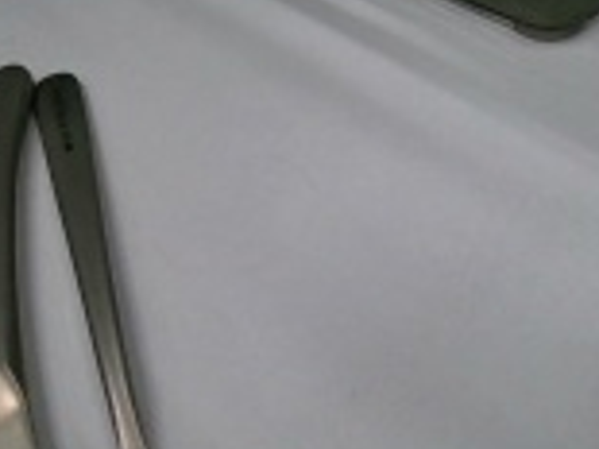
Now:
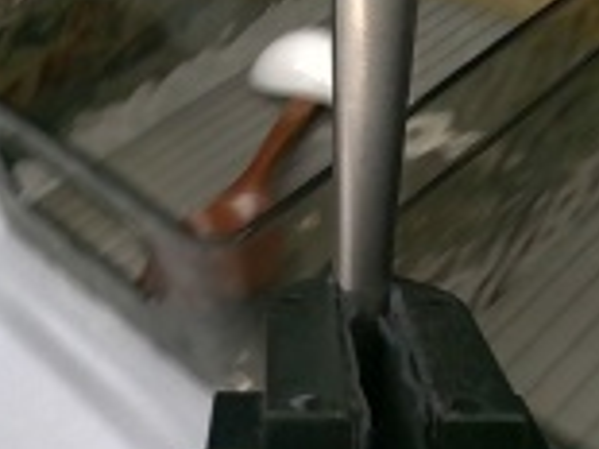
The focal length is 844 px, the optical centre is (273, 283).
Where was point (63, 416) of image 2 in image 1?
[316, 44]
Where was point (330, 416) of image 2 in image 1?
on the gripper
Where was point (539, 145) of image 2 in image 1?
out of view
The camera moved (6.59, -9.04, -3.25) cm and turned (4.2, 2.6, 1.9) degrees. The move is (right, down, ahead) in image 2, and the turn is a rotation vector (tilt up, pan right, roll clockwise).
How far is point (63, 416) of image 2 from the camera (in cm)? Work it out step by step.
In image 1: (316, 44)
Lens distortion: small
Without the rotation = (316, 44) rotated by (-4.2, -2.6, -1.9) degrees = (270, 109)
Shift in y = 109 - 416 = -307 px
Pixels from centre = 109 - 283 = -174 px
Depth = (focal length * move down - pixels from centre * move ahead) / shift = (844 * (-9.04) - (-174) * (-3.25)) / (-307) = (-7629.76 - 565.5) / (-307) = -8195.26 / (-307) = 26.7 cm
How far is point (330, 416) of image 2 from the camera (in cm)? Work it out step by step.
In image 1: it moves with the camera, so can't triangulate
Depth by eye ~ 7.3 cm
